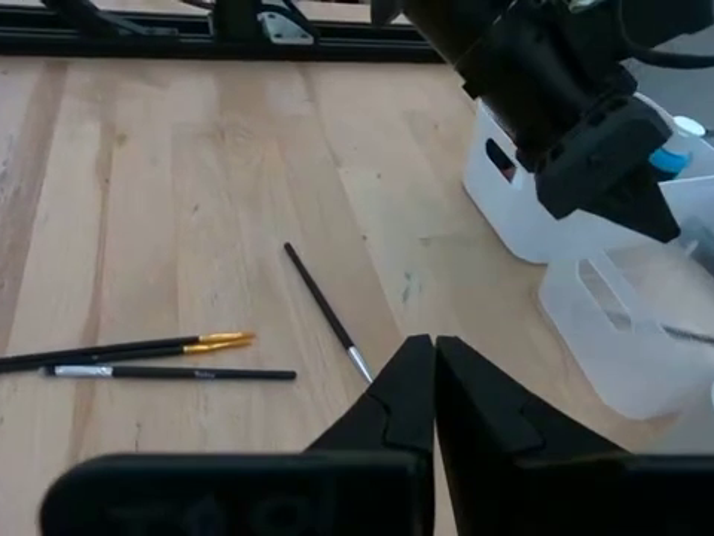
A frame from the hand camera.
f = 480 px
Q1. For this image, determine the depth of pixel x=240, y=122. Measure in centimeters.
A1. About 47.2 cm.

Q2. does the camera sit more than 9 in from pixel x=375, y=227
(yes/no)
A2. Yes

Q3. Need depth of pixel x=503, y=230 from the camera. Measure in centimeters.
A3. It's about 39.6 cm away.

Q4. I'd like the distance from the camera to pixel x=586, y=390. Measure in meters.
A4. It's about 0.307 m away.

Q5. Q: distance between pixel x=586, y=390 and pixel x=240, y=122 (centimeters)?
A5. It comes to 38.0 cm.

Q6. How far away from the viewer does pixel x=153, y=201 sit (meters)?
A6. It's 0.383 m away.

